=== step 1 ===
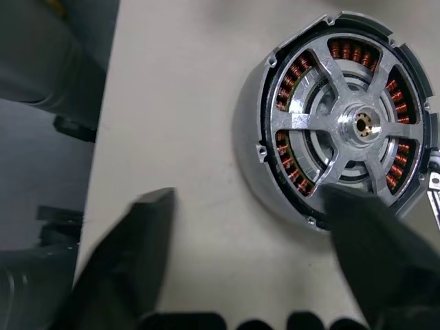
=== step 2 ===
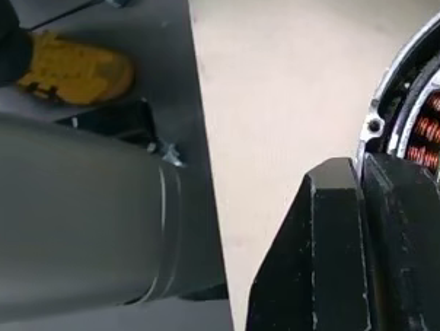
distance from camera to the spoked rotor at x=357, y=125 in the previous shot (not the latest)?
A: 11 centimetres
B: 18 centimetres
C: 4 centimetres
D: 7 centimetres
A: 11 centimetres
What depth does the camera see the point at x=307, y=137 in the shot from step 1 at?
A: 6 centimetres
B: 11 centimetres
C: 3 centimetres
B: 11 centimetres
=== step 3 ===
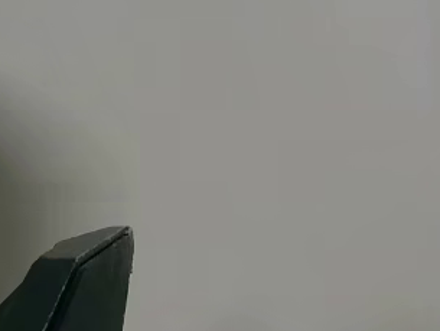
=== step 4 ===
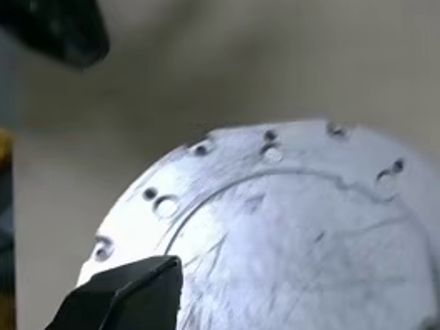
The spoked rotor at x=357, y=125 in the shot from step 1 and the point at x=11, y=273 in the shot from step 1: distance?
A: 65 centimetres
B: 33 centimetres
B: 33 centimetres
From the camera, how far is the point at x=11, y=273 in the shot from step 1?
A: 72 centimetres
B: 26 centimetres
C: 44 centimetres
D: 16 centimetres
B: 26 centimetres
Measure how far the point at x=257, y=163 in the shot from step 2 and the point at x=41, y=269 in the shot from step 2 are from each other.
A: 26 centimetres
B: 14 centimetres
B: 14 centimetres
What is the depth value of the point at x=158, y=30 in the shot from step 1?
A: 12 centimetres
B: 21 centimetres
A: 12 centimetres
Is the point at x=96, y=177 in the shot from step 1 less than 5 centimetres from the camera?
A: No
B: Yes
A: No
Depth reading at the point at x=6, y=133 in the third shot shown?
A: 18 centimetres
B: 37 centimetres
A: 18 centimetres
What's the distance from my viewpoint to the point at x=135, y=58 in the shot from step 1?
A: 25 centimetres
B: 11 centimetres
B: 11 centimetres
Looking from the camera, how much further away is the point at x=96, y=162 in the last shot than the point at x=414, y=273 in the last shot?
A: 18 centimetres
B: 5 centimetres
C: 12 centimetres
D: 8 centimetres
D: 8 centimetres
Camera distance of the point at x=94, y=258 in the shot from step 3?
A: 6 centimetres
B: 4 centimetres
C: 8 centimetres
C: 8 centimetres
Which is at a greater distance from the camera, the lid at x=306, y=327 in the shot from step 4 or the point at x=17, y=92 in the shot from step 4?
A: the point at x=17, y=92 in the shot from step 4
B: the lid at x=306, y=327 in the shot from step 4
A: the point at x=17, y=92 in the shot from step 4
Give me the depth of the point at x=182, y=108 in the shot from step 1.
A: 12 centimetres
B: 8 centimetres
A: 12 centimetres
